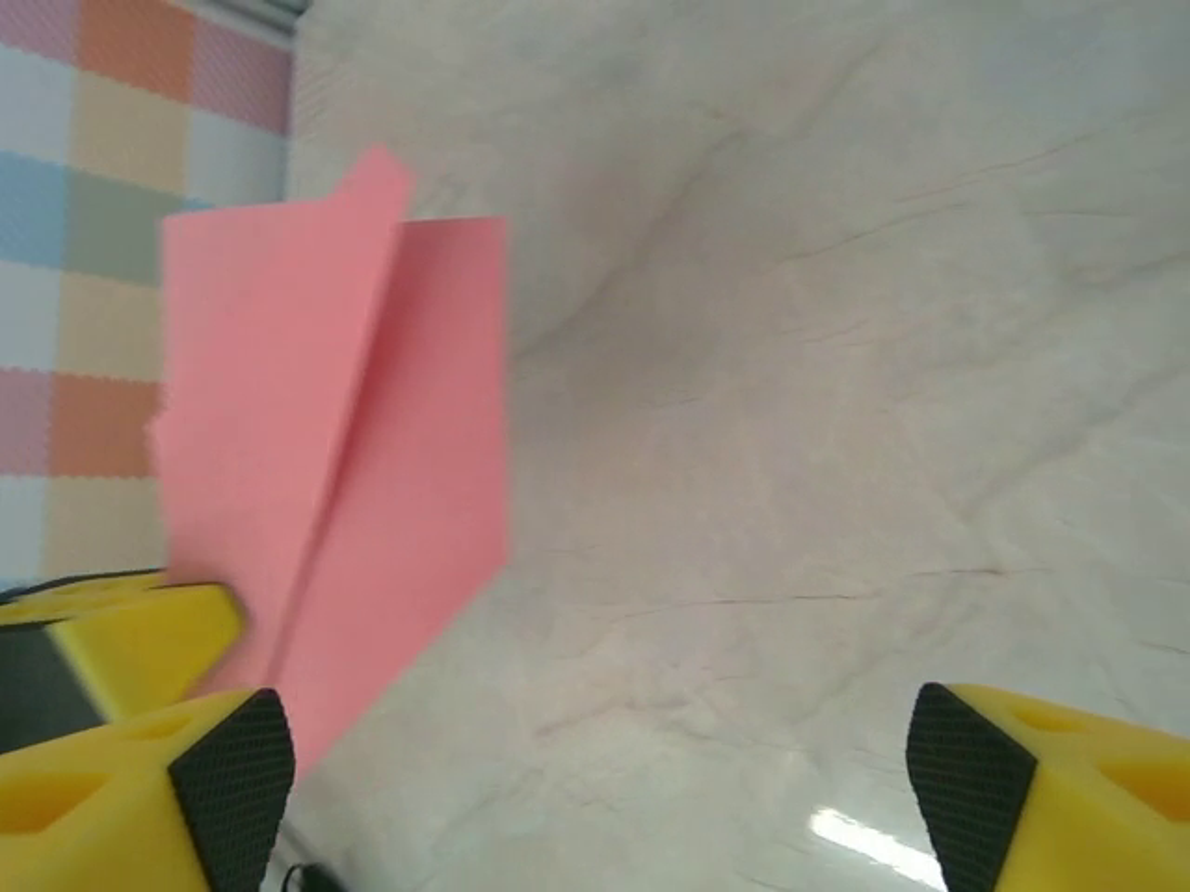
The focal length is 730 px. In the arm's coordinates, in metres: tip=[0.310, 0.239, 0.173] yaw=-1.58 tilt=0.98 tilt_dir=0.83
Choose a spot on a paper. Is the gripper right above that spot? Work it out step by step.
Paper: pixel (356, 467)
Where the gripper would land: (1039, 622)
Offset right in the image: about -0.113 m
Offset up in the image: about 0.045 m
Image right, in the arm's axes = (cos(yaw), sin(yaw)) = (cos(-1.58), sin(-1.58)) = (-0.009, -1.000)
Image up, in the arm's axes = (-sin(yaw), cos(yaw)) = (1.000, -0.009)
Move = offset right * image right + offset up * image up = -0.113 * (-0.009, -1.000) + 0.045 * (1.000, -0.009) = (0.046, 0.113) m
Target = tip + move = (0.310, 0.239) + (0.046, 0.113) = (0.356, 0.352) m
Distance to move = sqrt(0.046^2 + 0.113^2) = 0.122 m
Lined up (within 0.02 m)? 0.122 >= 0.02, so no
